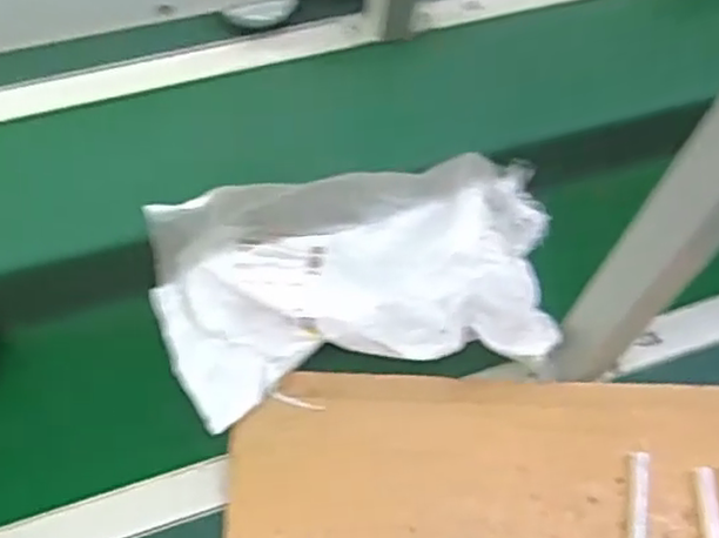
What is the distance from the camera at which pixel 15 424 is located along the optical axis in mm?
733

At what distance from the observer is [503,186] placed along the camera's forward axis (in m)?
0.713

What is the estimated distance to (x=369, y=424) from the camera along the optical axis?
0.659 meters

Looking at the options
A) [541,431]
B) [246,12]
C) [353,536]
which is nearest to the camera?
[353,536]

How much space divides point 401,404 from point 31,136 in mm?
649

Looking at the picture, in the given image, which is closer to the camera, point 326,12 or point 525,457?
point 525,457

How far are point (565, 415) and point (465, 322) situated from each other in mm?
122

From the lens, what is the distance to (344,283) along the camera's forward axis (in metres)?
0.650

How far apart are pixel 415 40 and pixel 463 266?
14.38 inches

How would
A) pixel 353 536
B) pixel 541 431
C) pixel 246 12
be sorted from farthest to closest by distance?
pixel 246 12
pixel 541 431
pixel 353 536

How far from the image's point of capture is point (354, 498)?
0.628 m

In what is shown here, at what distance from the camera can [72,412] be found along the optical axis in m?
0.740

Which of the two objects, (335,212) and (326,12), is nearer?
(335,212)

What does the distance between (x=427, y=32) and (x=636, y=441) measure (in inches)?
20.12

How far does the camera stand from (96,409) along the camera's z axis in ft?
2.439

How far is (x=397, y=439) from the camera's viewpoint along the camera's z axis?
25.75 inches

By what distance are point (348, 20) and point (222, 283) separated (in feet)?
1.313

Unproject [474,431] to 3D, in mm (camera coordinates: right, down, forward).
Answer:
(95, 136, 665)

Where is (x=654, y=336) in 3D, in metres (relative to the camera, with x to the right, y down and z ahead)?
(0.273, 0.064, 0.753)

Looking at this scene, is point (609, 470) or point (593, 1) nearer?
point (609, 470)

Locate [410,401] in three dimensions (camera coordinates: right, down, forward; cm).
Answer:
(4.3, 11.3, 67.9)

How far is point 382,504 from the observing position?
62.8cm

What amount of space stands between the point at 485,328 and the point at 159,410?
321mm
